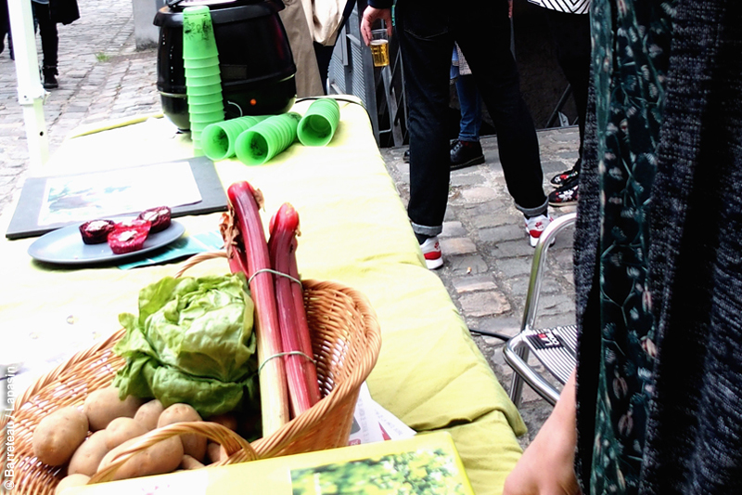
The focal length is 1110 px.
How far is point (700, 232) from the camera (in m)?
1.163
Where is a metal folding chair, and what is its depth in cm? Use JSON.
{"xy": [542, 339], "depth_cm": 243.8}
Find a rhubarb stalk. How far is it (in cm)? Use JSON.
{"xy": [262, 306], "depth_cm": 162.3}
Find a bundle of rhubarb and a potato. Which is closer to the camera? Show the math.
Bundle of rhubarb: at (274, 304), depth ≈ 163.7 cm
Potato: at (147, 459), depth ≈ 142.4 cm
Depths: 142.4 < 163.7
Closer to the camera: potato
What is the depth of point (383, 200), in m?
2.401
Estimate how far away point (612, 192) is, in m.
1.251
